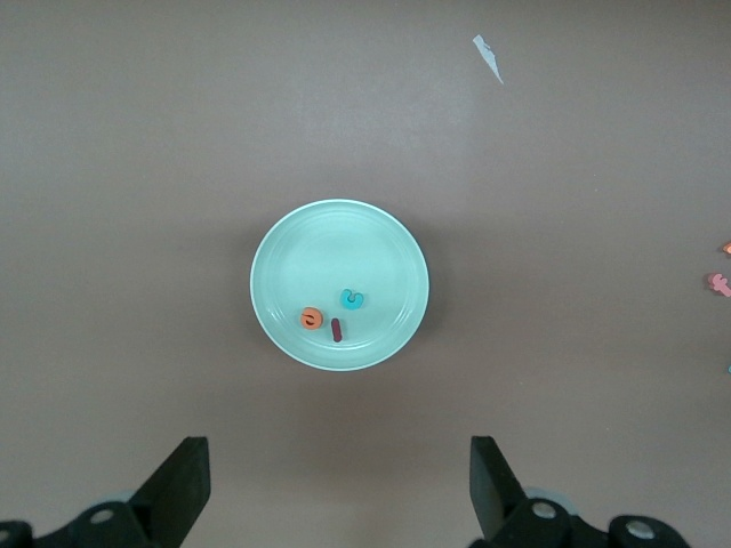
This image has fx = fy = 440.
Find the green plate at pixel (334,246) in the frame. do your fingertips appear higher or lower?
lower

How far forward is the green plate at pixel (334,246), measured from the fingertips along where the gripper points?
0.341 m

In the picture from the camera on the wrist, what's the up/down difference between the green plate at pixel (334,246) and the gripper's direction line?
up: 0.070 m

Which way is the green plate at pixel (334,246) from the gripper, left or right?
left

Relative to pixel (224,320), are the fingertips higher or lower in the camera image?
lower

